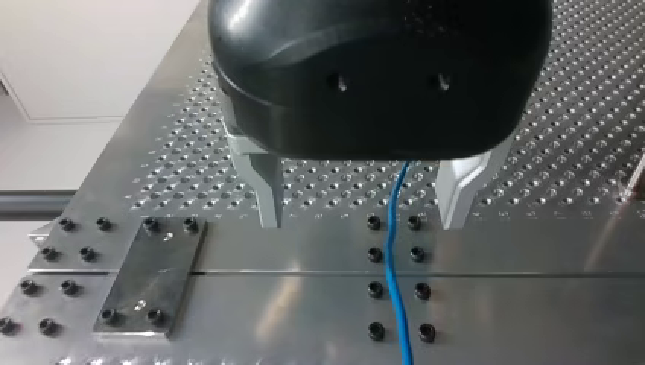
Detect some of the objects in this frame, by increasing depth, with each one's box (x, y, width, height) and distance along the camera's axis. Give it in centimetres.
- black bolt: [418, 324, 19, 20], 28.1 cm
- black bolt: [368, 322, 17, 19], 28.3 cm
- blue cable: [385, 161, 29, 204], 29.1 cm
- black bolt: [146, 309, 18, 18], 29.2 cm
- black bolt: [100, 309, 19, 16], 29.3 cm
- black bolt: [38, 318, 20, 18], 30.0 cm
- black bolt: [415, 283, 16, 18], 30.4 cm
- black bolt: [368, 281, 15, 17], 30.6 cm
- black bolt: [59, 280, 19, 15], 32.0 cm
- black bolt: [20, 280, 18, 15], 32.4 cm
- rectangular metal plate: [94, 217, 113, 119], 32.4 cm
- black bolt: [411, 246, 15, 16], 32.5 cm
- black bolt: [368, 248, 15, 15], 32.7 cm
- black bolt: [79, 246, 17, 16], 34.0 cm
- black bolt: [408, 216, 13, 15], 34.3 cm
- black bolt: [40, 246, 16, 16], 34.3 cm
- black bolt: [367, 216, 13, 14], 34.6 cm
- black bolt: [183, 217, 15, 16], 34.9 cm
- black bolt: [96, 217, 15, 14], 36.3 cm
- black bolt: [58, 217, 17, 14], 36.4 cm

